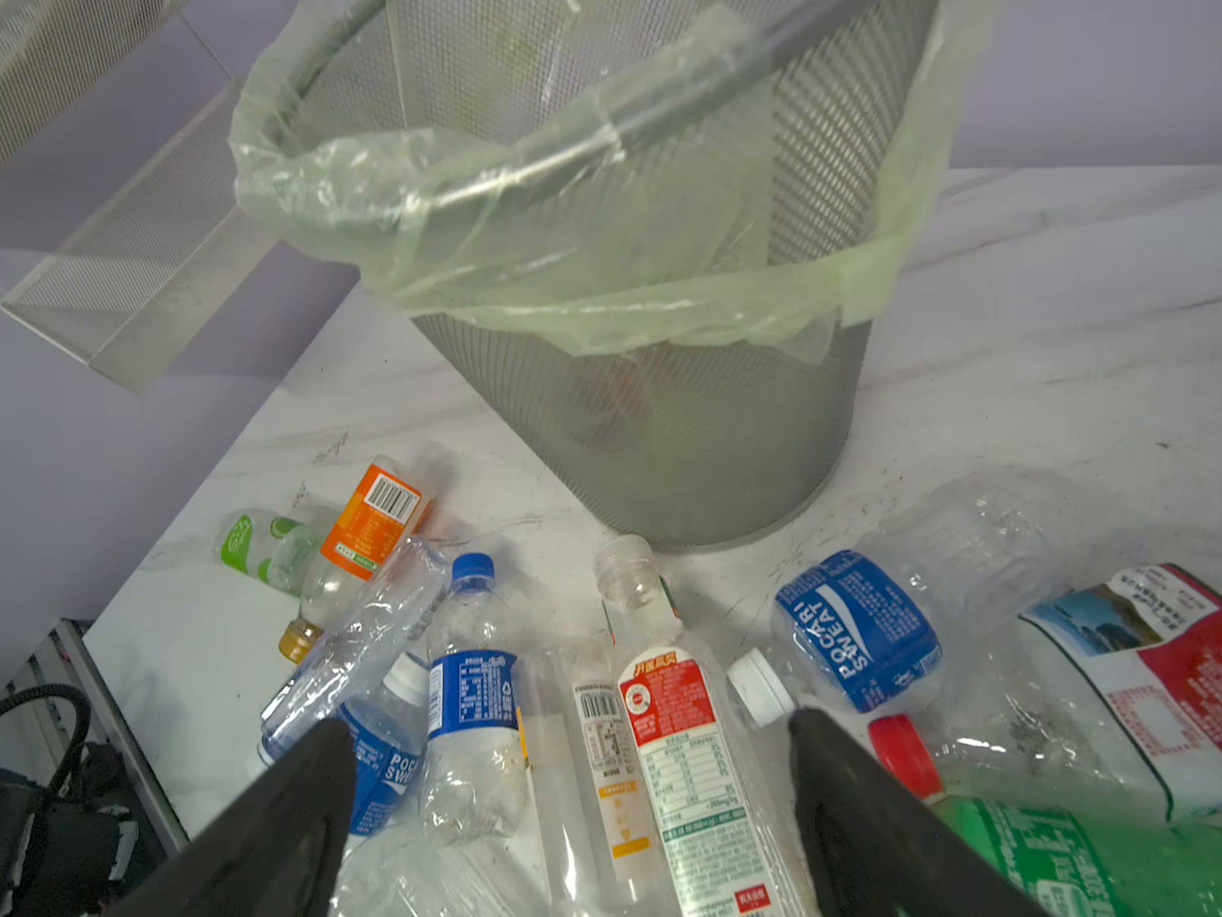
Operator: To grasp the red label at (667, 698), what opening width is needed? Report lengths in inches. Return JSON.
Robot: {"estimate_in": 1.6}
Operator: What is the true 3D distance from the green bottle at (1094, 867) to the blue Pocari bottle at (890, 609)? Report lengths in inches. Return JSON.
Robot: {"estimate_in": 3.7}
